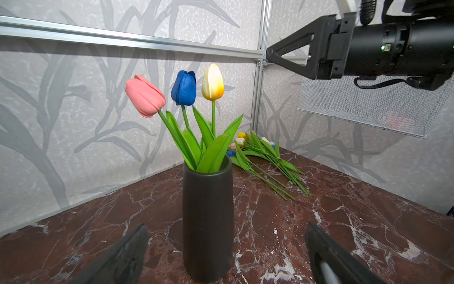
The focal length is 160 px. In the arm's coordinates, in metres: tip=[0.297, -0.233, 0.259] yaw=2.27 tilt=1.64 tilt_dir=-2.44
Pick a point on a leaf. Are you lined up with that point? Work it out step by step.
Leaf: pixel (211, 152)
Going straight down, the gripper lands: below the picture
Offset right in the picture ≈ -0.016 m
Offset up in the picture ≈ 0.122 m
Picture right, in the arm's axes = (cos(yaw), sin(yaw)) = (cos(2.27), sin(2.27)) = (-0.644, 0.765)
Picture up, in the arm's axes = (-sin(yaw), cos(yaw)) = (-0.765, -0.644)
Move = offset right × picture right + offset up × picture up = -0.016 × (-0.644, 0.765) + 0.122 × (-0.765, -0.644) = (-0.083, -0.091) m
New position = tip + move = (0.297, -0.233) + (-0.083, -0.091) = (0.214, -0.324) m
Distance to move = √((-0.083)² + (-0.091)²) = 0.123 m
Lined up (within 0.02 m)? 0.123 ≥ 0.02, so no
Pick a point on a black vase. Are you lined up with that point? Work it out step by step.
Black vase: pixel (207, 188)
Going straight down, the gripper lands: below the picture
Offset right in the picture ≈ -0.023 m
Offset up in the picture ≈ 0.109 m
Picture right, in the arm's axes = (cos(yaw), sin(yaw)) = (cos(2.27), sin(2.27)) = (-0.644, 0.765)
Picture up, in the arm's axes = (-sin(yaw), cos(yaw)) = (-0.765, -0.644)
Move = offset right × picture right + offset up × picture up = -0.023 × (-0.644, 0.765) + 0.109 × (-0.765, -0.644) = (-0.069, -0.088) m
New position = tip + move = (0.297, -0.233) + (-0.069, -0.088) = (0.228, -0.321) m
Distance to move = √((-0.069)² + (-0.088)²) = 0.112 m
Lined up (within 0.02 m)? 0.112 ≥ 0.02, so no
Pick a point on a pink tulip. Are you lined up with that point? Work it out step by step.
Pink tulip: pixel (147, 98)
Going straight down, the gripper lands: below the picture
Offset right in the picture ≈ -0.092 m
Offset up in the picture ≈ 0.125 m
Picture right, in the arm's axes = (cos(yaw), sin(yaw)) = (cos(2.27), sin(2.27)) = (-0.644, 0.765)
Picture up, in the arm's axes = (-sin(yaw), cos(yaw)) = (-0.765, -0.644)
Move = offset right × picture right + offset up × picture up = -0.092 × (-0.644, 0.765) + 0.125 × (-0.765, -0.644) = (-0.036, -0.151) m
New position = tip + move = (0.297, -0.233) + (-0.036, -0.151) = (0.261, -0.384) m
Distance to move = √((-0.036)² + (-0.151)²) = 0.155 m
Lined up (within 0.02 m)? 0.155 ≥ 0.02, so no
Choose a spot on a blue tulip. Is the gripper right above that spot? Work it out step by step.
Blue tulip: pixel (183, 90)
Going straight down, the gripper lands: below the picture
Offset right in the picture ≈ -0.056 m
Offset up in the picture ≈ 0.154 m
Picture right, in the arm's axes = (cos(yaw), sin(yaw)) = (cos(2.27), sin(2.27)) = (-0.644, 0.765)
Picture up, in the arm's axes = (-sin(yaw), cos(yaw)) = (-0.765, -0.644)
Move = offset right × picture right + offset up × picture up = -0.056 × (-0.644, 0.765) + 0.154 × (-0.765, -0.644) = (-0.082, -0.142) m
New position = tip + move = (0.297, -0.233) + (-0.082, -0.142) = (0.215, -0.375) m
Distance to move = √((-0.082)² + (-0.142)²) = 0.164 m
Lined up (within 0.02 m)? 0.164 ≥ 0.02, so no
